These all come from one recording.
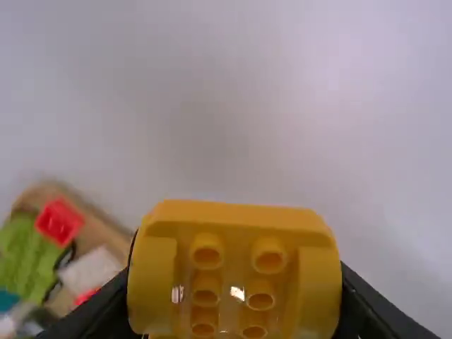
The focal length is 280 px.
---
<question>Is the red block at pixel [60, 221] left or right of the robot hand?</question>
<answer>left</answer>
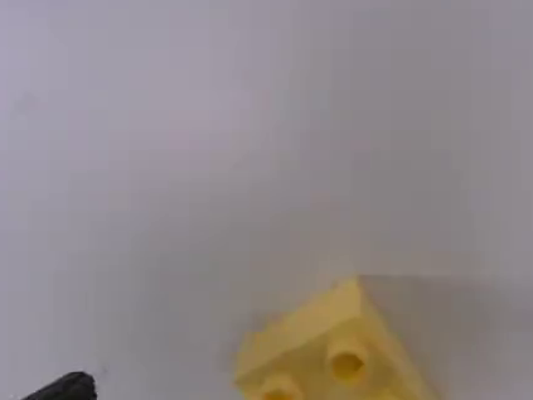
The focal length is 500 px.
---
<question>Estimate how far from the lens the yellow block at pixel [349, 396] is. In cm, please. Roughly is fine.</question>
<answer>around 10 cm</answer>
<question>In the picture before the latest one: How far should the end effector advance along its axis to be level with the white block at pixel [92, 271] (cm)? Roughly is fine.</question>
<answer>around 13 cm</answer>
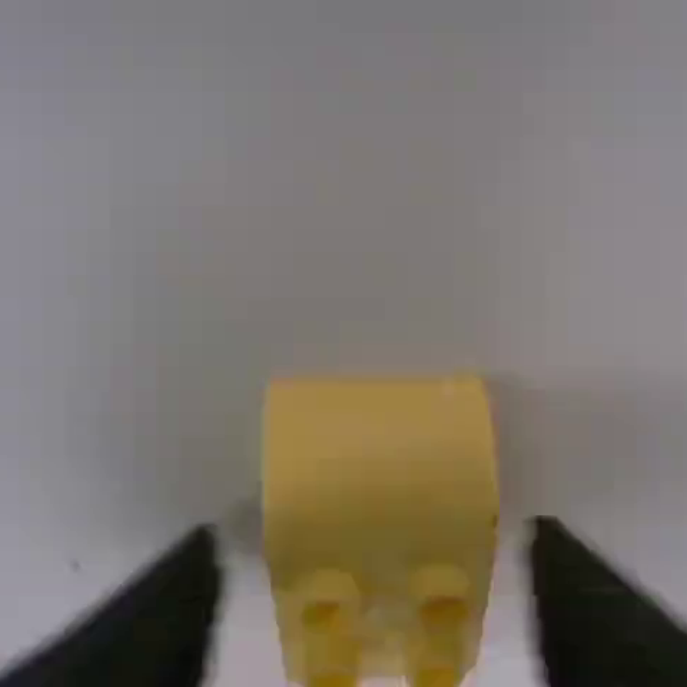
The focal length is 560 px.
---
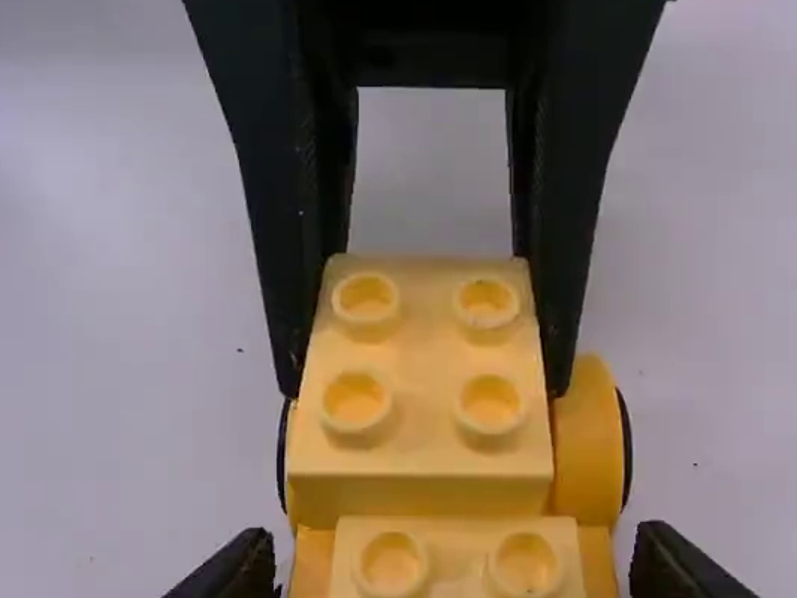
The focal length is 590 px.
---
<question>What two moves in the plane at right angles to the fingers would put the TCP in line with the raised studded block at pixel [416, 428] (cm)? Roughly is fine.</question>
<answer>left 1 cm, then up 3 cm</answer>
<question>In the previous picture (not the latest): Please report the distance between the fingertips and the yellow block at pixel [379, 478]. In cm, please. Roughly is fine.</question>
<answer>around 3 cm</answer>
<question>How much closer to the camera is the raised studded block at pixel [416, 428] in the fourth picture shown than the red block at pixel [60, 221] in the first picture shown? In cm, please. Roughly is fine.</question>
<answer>17 cm</answer>
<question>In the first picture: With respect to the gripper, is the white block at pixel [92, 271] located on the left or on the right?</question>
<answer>left</answer>
